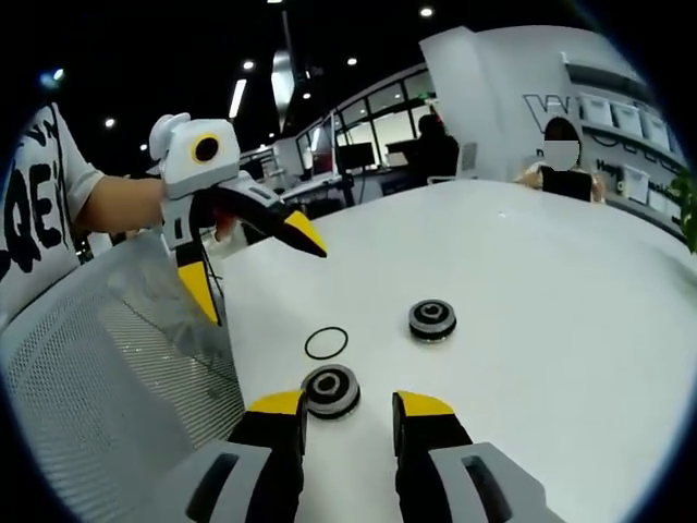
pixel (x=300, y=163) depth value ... 3857 mm
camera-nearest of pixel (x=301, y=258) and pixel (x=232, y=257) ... pixel (x=301, y=258)
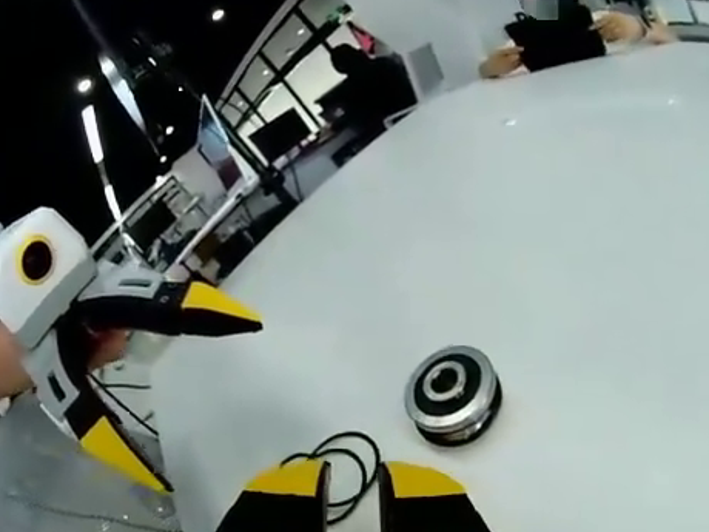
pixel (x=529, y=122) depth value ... 348 mm
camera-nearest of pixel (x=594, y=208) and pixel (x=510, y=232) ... pixel (x=594, y=208)
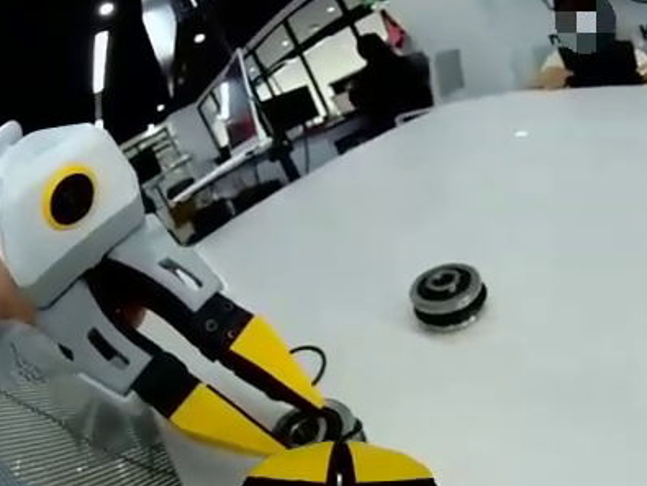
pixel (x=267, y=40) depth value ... 3240 mm
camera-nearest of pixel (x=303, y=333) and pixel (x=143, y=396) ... pixel (x=143, y=396)
